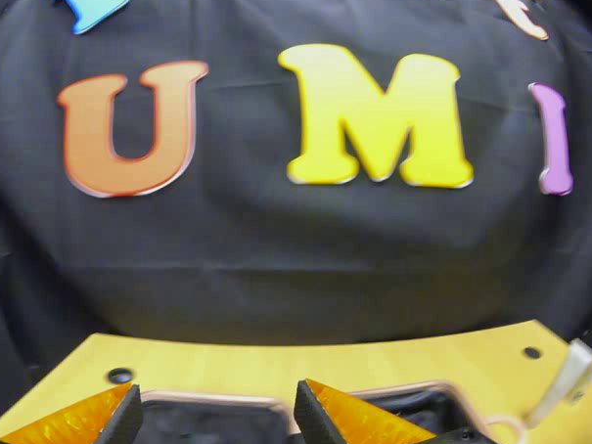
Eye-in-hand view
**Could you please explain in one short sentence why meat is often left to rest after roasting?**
Resting helps the meat hold on to its juices when it is cut.

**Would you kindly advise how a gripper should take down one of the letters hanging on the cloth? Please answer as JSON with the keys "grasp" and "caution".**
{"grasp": "Pinch the letter gently by its outer edge", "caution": "Peel it away slowly so the cloth is not pulled along with it"}

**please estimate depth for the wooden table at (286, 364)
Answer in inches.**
Estimated at 19.1 in.

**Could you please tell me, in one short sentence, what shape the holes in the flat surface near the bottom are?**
The holes look round, appearing as ovals because of the viewing angle.

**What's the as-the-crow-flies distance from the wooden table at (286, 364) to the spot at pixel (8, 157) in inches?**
Just about 27.8 in.

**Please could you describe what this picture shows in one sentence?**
Colourful letters are fixed to a dark cloth backdrop behind a yellow surface with black recessed trays, with gripper fingers visible at the bottom edge.

